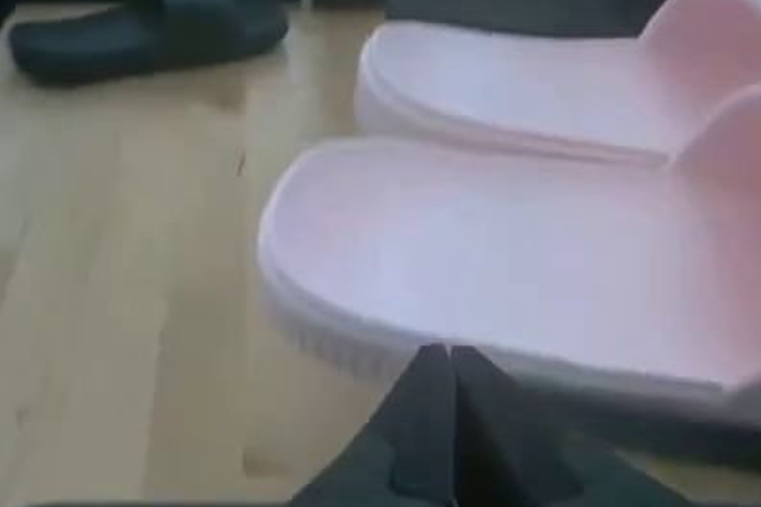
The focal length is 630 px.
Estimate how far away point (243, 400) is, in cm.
33.3
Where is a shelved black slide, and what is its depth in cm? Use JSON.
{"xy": [183, 25], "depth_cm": 53.3}
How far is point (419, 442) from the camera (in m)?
0.07
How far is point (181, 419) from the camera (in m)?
0.32
